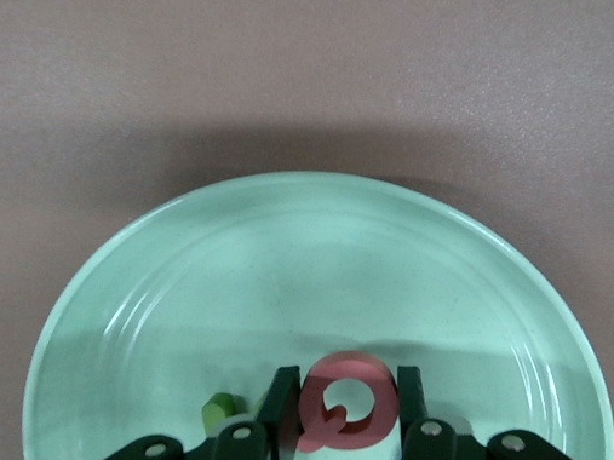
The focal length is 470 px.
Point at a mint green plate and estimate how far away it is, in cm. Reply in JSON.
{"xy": [250, 276], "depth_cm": 16.7}
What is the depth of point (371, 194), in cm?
15.1
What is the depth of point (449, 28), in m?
0.153
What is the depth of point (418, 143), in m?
0.160
